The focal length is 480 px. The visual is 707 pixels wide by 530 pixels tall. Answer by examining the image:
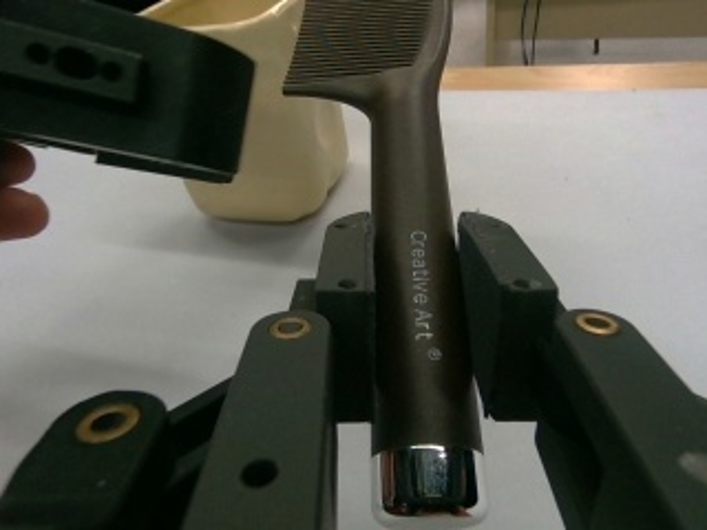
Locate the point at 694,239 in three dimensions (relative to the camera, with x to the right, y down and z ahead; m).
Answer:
(0.164, -0.012, 0.220)

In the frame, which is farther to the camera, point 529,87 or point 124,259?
point 529,87

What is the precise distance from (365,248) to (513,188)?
214 mm

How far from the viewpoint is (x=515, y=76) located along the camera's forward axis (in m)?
0.439

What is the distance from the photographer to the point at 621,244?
8.94 inches

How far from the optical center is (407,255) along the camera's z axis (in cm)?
8.9

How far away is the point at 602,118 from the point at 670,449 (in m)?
0.327

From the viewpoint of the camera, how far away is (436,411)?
0.076 m

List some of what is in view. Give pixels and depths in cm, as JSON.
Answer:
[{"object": "cream cup", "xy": [268, 142], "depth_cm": 24.1}, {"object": "comb", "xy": [416, 166], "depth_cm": 9.9}]

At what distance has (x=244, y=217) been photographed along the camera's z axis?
11.11 inches

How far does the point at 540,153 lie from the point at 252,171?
17.8 cm

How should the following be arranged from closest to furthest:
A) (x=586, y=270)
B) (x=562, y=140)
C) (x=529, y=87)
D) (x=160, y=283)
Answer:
(x=586, y=270), (x=160, y=283), (x=562, y=140), (x=529, y=87)

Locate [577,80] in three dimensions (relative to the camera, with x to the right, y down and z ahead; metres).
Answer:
(0.199, -0.164, 0.413)

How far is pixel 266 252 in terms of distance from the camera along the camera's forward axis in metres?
0.266

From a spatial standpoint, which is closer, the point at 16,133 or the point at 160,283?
the point at 16,133

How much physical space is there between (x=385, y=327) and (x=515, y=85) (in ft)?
1.334

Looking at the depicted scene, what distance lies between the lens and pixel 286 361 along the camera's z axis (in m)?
0.064

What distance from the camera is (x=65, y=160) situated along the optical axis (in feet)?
1.327
